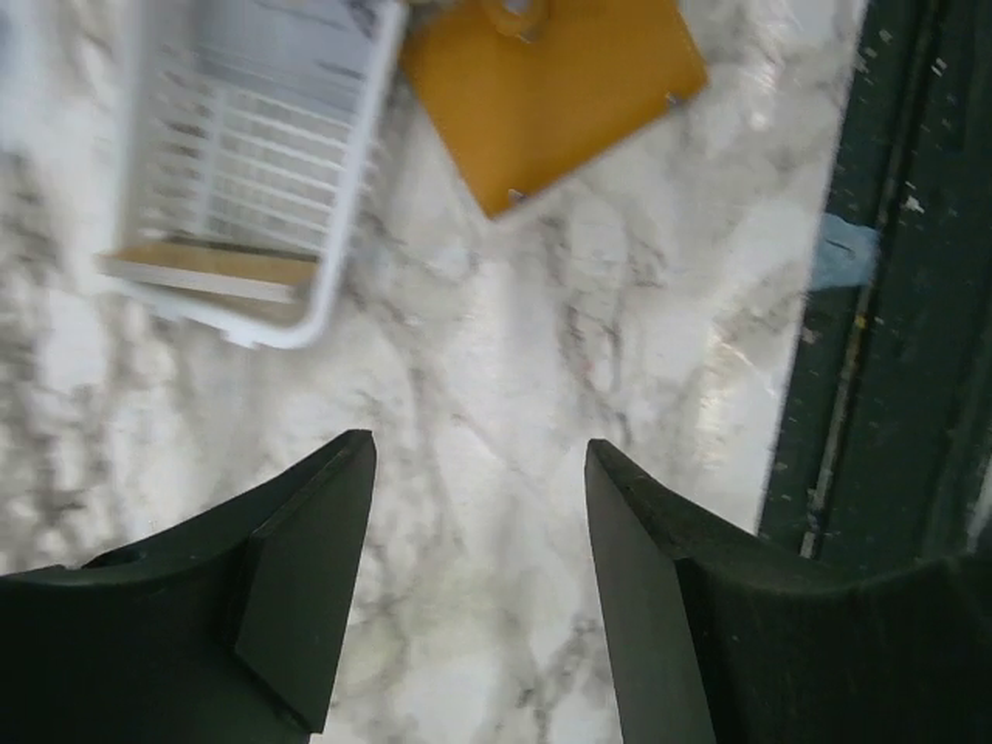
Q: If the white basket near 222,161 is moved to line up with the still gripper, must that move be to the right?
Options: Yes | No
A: Yes
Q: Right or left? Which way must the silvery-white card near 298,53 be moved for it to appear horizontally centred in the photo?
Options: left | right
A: right
